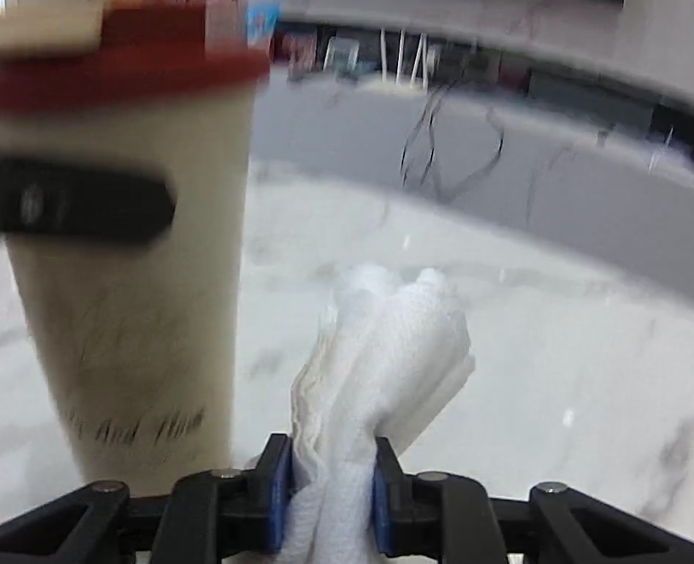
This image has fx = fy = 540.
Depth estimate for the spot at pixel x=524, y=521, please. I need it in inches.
About 3.4 inches
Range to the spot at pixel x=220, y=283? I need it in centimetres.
About 14.9 centimetres
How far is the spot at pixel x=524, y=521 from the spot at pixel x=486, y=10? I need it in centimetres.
About 168.8 centimetres
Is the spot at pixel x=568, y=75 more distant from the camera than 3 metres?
Nope
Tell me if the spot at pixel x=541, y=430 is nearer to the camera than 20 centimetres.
Nope
